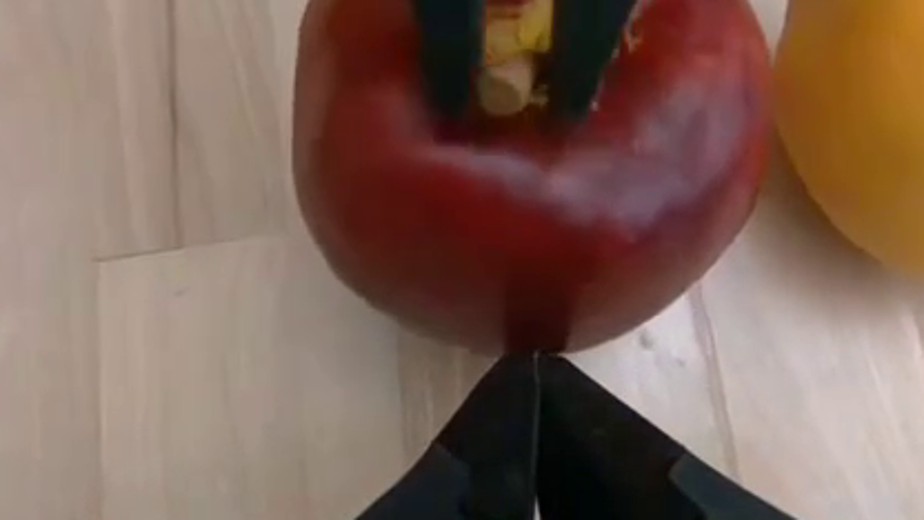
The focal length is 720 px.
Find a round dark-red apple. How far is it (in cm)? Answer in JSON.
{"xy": [520, 227], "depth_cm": 8.9}
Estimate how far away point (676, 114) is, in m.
0.091
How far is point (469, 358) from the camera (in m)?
0.163
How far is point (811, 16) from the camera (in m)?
0.139
